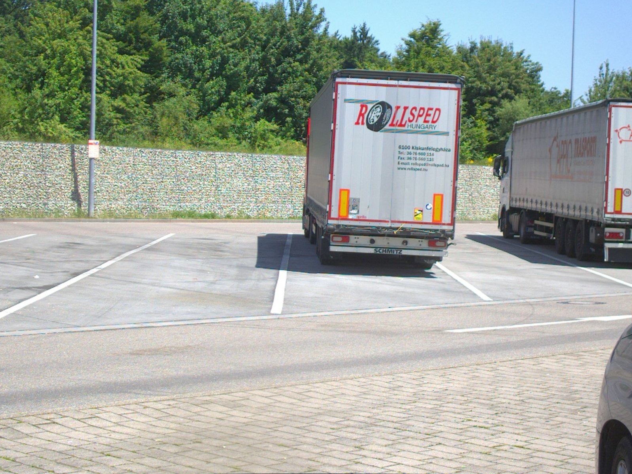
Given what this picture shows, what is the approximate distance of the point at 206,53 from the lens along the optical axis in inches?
2249

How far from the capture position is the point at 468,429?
8661 mm

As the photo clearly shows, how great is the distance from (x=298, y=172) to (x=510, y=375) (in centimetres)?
4494

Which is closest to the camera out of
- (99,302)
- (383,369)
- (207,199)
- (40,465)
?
(40,465)

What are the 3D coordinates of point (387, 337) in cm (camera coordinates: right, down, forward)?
(83, 116, 1564)

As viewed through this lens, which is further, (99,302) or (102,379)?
(99,302)

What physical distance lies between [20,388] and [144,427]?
289cm

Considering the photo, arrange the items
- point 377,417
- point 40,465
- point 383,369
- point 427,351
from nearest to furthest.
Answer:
point 40,465 → point 377,417 → point 383,369 → point 427,351

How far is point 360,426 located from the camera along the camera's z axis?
28.1 feet

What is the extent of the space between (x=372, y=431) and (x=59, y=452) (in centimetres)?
204

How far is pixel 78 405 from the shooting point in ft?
32.4

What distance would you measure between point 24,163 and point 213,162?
8.62 meters

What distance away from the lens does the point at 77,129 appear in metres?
50.0

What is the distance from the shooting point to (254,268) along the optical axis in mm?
27127

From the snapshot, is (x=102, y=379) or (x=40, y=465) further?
(x=102, y=379)

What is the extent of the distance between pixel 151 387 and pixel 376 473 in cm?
404

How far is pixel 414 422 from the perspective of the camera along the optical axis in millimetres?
8797

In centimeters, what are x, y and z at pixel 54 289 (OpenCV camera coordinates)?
(-406, 82, 2099)

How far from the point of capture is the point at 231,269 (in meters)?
26.6

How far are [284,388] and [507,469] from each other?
10.5 feet

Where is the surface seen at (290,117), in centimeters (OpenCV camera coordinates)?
(-112, -524, 5981)

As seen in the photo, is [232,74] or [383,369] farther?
[232,74]

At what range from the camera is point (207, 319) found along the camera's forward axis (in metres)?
18.0
